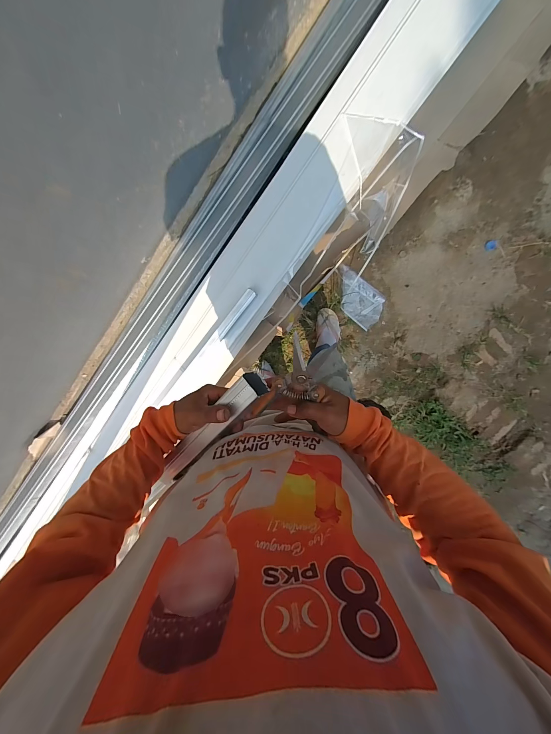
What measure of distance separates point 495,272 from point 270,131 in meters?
1.01

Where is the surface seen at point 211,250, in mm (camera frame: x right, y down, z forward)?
(-207, -379, 888)

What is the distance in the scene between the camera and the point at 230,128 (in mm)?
838

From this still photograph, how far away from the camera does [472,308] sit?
1128mm

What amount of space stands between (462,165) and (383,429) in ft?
4.18

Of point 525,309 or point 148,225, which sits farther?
point 525,309

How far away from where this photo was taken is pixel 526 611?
217 millimetres

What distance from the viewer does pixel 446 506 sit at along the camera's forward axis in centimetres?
30.7

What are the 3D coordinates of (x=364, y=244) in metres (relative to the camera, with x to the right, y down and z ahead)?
(0.324, -0.446, 0.993)

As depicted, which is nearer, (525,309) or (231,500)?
(231,500)

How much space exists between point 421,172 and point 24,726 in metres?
1.35

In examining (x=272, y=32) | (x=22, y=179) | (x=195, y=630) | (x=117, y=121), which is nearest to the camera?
(x=195, y=630)

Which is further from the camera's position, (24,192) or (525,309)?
(525,309)

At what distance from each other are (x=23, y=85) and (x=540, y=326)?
1.66 meters

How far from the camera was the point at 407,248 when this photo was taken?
3.686 ft

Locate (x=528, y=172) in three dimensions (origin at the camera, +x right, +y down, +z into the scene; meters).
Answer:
(1.001, -0.773, 1.081)

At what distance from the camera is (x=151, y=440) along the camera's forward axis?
0.36 m

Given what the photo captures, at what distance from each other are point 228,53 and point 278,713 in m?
1.05

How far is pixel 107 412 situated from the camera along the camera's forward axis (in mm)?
999

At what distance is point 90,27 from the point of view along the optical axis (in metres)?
0.40

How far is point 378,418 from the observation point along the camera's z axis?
1.164 feet

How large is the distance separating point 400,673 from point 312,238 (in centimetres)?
90.0

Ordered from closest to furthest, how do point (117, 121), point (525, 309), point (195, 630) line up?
point (195, 630)
point (117, 121)
point (525, 309)
